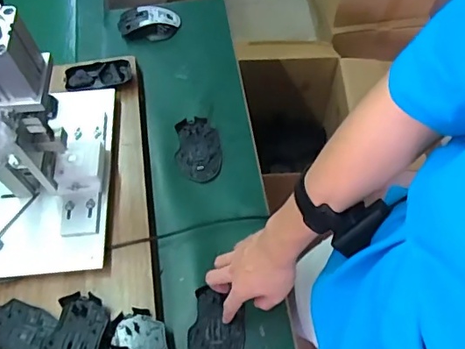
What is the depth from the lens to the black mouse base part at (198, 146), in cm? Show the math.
Edges: (199, 117), (199, 183)
True span parallel to the image plane ≈ 11.0 cm
Span in pixels = 183 - 117 = 66 px
Focal length ≈ 490 px
Depth = focal length · true span / span in pixels = 490 · 11.0 / 66 = 81.7 cm
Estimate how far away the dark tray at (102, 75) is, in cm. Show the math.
Edges: (64, 79), (132, 72)
True span parallel to the image plane ≈ 12.0 cm
Span in pixels = √((132 - 64)² + (79 - 72)²) = 68 px
Depth = focal length · true span / span in pixels = 490 · 12.0 / 68 = 86.5 cm
